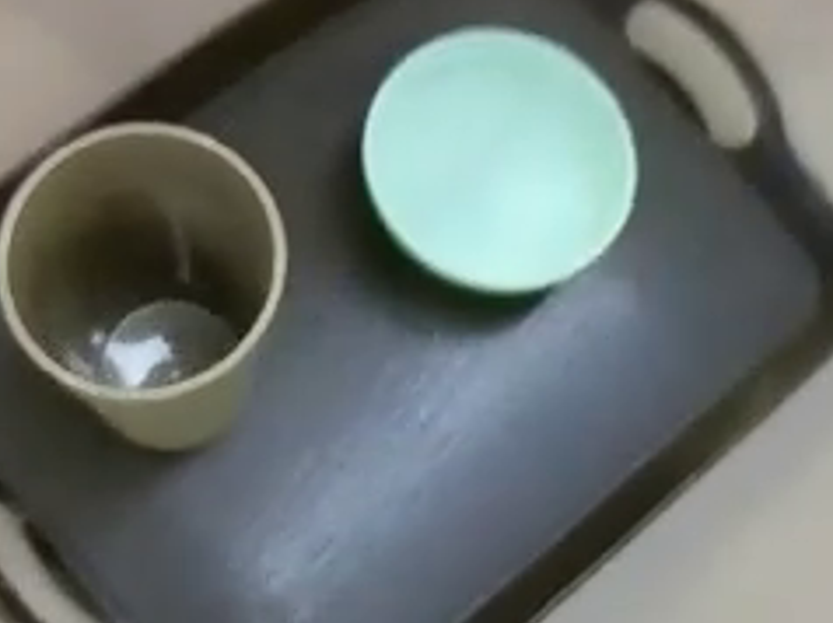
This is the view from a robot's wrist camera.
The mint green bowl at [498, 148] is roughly 11.3 centimetres across.
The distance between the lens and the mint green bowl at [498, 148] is 52.1 centimetres.
